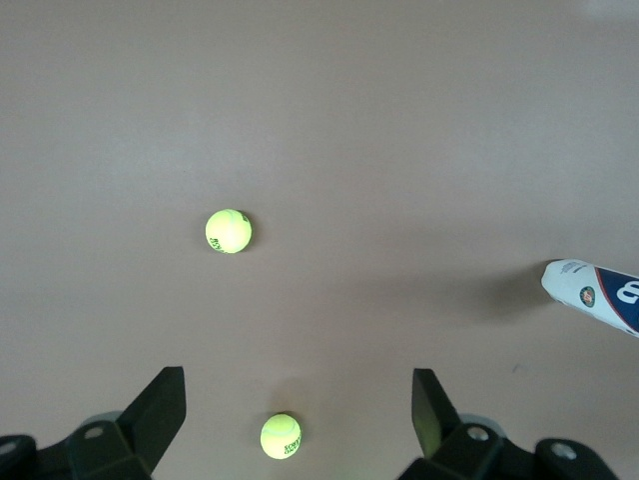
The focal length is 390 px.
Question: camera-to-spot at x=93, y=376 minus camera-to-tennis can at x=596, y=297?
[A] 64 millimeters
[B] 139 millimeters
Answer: B

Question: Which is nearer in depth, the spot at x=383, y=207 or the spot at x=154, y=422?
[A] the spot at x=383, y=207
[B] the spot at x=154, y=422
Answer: B

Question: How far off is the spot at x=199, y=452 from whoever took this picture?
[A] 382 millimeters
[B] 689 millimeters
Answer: B

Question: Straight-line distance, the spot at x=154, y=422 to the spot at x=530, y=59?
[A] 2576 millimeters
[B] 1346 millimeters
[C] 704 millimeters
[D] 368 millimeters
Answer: C

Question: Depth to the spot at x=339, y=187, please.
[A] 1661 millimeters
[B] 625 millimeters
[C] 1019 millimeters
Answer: B

